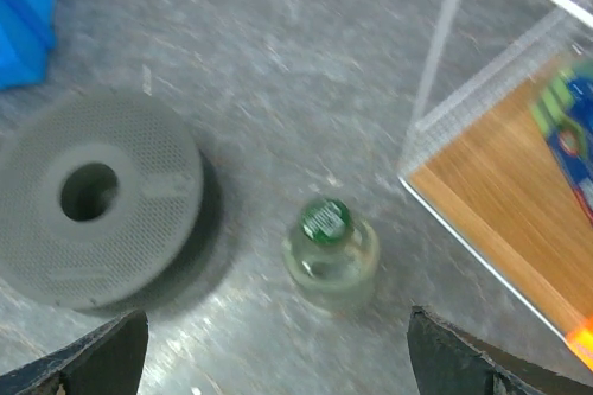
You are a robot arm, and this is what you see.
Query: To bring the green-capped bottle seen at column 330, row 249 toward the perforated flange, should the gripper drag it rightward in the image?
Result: no
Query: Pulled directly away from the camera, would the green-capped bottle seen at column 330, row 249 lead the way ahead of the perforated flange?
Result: no
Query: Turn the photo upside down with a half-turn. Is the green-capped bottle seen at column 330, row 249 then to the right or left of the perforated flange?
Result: left
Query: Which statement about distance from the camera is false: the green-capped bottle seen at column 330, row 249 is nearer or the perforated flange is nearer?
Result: the perforated flange is nearer
